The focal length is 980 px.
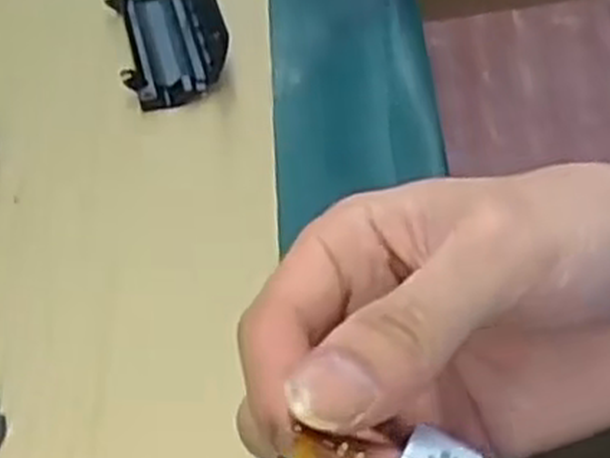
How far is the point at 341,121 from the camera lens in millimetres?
431

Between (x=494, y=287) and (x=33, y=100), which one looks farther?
(x=33, y=100)

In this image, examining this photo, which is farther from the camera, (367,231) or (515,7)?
(515,7)

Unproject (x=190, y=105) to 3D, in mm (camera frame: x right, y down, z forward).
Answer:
(-48, -52, 407)

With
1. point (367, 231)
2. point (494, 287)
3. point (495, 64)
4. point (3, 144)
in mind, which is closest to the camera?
point (494, 287)

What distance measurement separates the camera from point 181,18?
43.4cm

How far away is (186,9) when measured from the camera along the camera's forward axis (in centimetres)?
43.6

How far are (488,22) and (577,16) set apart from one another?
65 mm

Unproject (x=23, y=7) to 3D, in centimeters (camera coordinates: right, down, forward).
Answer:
(-13.1, -10.3, 44.0)

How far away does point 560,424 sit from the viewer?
0.881ft

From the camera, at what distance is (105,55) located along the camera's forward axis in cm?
41.0

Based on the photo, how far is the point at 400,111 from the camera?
442 mm

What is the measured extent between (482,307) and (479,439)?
64 mm

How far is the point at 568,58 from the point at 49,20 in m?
0.42

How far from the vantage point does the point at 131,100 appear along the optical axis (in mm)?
401

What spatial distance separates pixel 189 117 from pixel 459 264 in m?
0.21

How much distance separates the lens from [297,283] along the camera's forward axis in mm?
249

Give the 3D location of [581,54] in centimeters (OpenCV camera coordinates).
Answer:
(19.7, -12.6, 71.7)

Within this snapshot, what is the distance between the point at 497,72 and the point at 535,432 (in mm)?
503

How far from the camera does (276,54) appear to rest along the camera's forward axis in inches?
17.15

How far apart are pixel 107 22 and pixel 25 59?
4.1 cm

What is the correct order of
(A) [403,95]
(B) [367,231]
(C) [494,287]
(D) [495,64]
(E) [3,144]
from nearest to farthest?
(C) [494,287] → (B) [367,231] → (E) [3,144] → (A) [403,95] → (D) [495,64]
